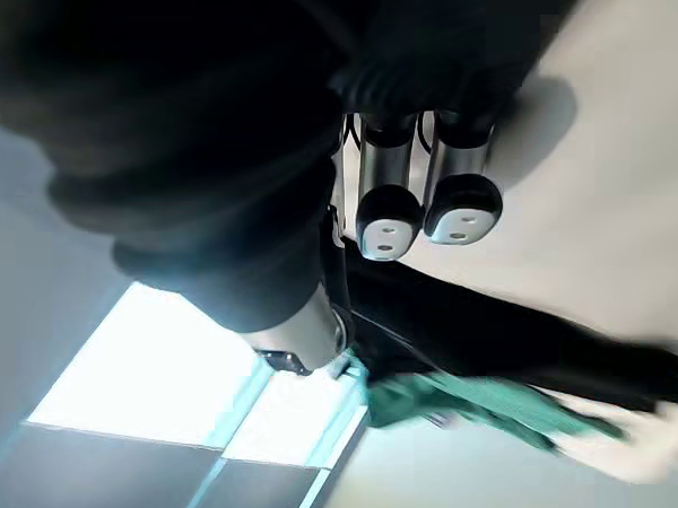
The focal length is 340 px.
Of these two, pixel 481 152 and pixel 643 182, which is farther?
pixel 643 182

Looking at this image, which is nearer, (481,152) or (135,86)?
(135,86)

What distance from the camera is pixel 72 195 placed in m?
0.070

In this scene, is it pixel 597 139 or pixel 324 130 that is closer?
pixel 324 130

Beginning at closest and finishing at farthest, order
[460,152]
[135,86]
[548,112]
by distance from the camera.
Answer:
1. [135,86]
2. [460,152]
3. [548,112]

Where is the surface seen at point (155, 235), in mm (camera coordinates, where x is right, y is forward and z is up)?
(-41, 76, 4)

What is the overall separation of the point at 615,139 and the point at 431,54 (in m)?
0.136

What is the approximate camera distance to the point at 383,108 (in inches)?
4.38

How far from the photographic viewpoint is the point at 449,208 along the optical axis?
11.9 cm

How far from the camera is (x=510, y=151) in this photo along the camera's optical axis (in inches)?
7.91

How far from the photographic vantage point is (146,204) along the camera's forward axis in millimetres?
69

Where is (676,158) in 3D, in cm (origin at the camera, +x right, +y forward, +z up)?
(16.0, 16.4, 4.5)

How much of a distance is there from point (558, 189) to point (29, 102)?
240 mm

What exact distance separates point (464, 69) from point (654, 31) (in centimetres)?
9.1

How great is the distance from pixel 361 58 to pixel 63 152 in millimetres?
69

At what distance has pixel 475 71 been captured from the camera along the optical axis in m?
0.102

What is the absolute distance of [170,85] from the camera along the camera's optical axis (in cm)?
5.6

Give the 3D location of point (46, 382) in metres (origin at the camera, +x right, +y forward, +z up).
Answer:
(-1.365, 1.542, -0.600)

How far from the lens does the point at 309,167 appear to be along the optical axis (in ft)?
0.270

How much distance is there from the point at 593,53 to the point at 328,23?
136 mm

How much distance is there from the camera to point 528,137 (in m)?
0.188

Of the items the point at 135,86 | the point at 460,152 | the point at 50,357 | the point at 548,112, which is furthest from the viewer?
the point at 50,357
